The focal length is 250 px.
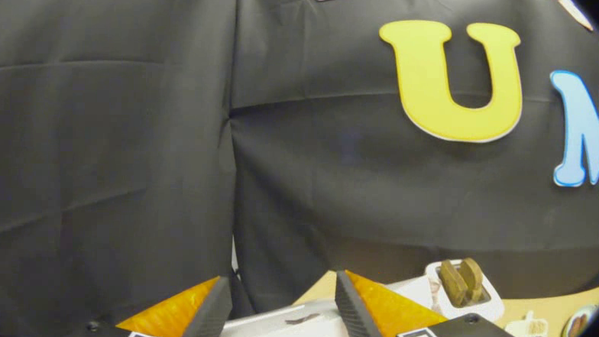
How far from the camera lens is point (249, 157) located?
489 millimetres

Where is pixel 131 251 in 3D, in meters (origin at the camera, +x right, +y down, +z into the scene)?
(-0.320, 0.183, 0.363)

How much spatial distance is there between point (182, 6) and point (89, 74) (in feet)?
0.785

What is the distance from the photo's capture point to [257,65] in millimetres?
462

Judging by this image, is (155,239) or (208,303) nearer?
(208,303)

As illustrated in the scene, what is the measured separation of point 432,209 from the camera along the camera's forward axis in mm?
310

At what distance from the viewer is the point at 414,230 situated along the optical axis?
0.326 meters

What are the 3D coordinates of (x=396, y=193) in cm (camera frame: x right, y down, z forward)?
(14.2, 4.1, 33.6)

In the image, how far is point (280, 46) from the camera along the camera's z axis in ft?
1.403

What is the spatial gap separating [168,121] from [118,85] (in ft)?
0.415

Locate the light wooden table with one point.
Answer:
[555, 311]

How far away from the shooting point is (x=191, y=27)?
37.4 centimetres

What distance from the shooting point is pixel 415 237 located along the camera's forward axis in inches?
12.89

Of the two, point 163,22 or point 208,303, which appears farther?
point 163,22

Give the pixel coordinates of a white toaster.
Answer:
(480, 310)

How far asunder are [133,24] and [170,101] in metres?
0.199

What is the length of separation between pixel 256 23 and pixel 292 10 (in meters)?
0.097

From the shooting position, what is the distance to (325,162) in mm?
394

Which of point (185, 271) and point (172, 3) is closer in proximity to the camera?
point (172, 3)
